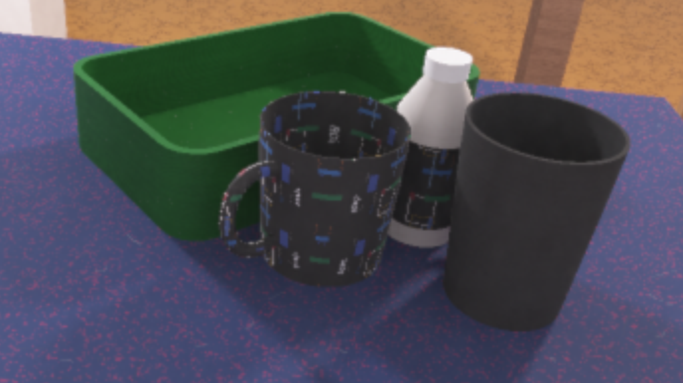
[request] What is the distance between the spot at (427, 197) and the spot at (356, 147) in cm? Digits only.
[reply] 6.2
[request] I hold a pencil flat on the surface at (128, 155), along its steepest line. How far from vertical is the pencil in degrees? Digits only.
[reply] 0
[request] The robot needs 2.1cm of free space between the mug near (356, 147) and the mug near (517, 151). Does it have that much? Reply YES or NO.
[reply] YES
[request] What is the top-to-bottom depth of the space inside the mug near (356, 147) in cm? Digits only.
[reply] 9.3
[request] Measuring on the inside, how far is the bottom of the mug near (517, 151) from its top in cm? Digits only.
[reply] 12.4
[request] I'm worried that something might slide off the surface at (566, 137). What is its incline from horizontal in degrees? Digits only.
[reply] 86
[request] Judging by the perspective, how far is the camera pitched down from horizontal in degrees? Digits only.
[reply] 31
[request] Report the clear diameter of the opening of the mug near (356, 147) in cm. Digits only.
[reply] 9.6
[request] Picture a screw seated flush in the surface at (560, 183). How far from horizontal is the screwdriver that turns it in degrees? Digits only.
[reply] 3
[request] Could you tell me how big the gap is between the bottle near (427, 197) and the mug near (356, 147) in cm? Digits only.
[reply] 0.7
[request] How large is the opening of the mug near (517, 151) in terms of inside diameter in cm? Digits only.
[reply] 8.9
